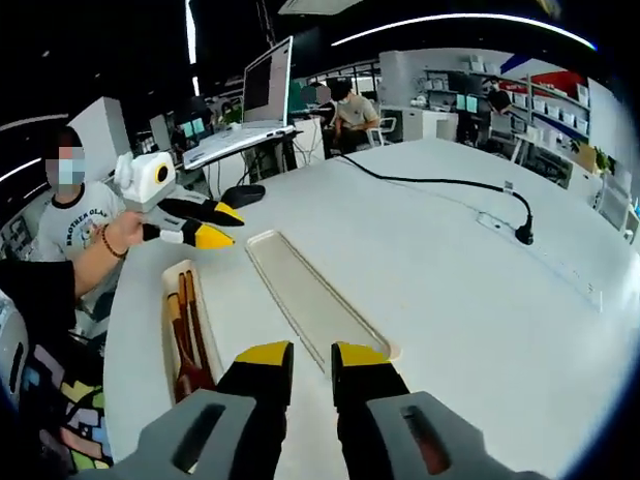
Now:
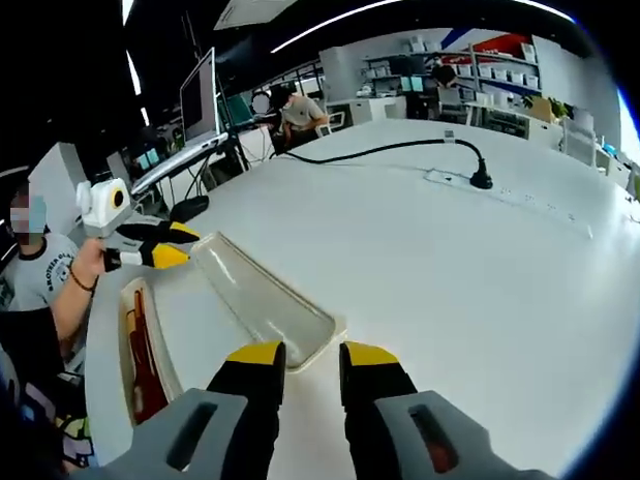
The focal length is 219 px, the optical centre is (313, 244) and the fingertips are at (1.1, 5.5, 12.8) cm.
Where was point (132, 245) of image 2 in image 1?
[174, 223]
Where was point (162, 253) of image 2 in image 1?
[206, 235]
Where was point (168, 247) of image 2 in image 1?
[211, 229]
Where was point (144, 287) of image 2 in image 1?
[191, 272]
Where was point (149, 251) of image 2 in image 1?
[192, 232]
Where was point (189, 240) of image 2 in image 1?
[234, 224]
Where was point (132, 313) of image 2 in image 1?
[175, 297]
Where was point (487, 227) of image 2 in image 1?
[522, 283]
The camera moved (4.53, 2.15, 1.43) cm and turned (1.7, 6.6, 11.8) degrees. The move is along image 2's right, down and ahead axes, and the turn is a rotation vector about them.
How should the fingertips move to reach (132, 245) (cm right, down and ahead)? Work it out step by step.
Same point in image 1: (174, 223)
Lens distortion: too large to triangulate
Depth by eye ≈ 20.9 cm
Right of the camera ≈ -23.1 cm
Down from the camera ≈ 0.1 cm
From the fingertips = (right, down, depth) - fingertips = (-23.1, 0.1, 20.9) - (1.1, 5.5, 12.8) = (-24.2, -5.4, 8.1) cm
Between the fingers? no
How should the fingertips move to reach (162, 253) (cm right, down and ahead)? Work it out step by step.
Same point in image 1: (206, 235)
Lens distortion: too large to triangulate
Depth by eye ≈ 22.4 cm
Right of the camera ≈ -18.7 cm
Down from the camera ≈ 1.1 cm
From the fingertips = (right, down, depth) - fingertips = (-18.7, 1.1, 22.4) - (1.1, 5.5, 12.8) = (-19.8, -4.4, 9.6) cm
Between the fingers? no
